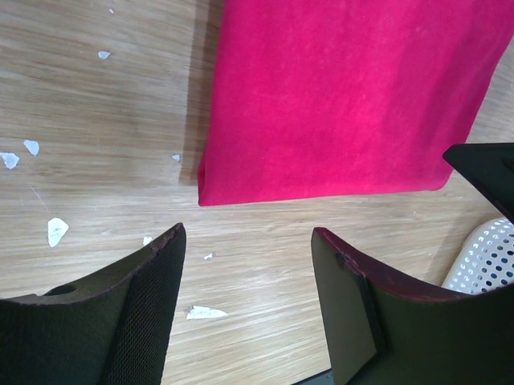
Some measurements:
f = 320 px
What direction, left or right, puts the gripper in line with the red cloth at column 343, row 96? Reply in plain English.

I'd say right.

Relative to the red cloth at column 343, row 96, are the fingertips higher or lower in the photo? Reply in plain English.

In the photo, the fingertips appear lower than the red cloth at column 343, row 96.

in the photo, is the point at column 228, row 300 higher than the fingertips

No.

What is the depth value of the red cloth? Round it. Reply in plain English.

The red cloth sits about 0.20 metres away.

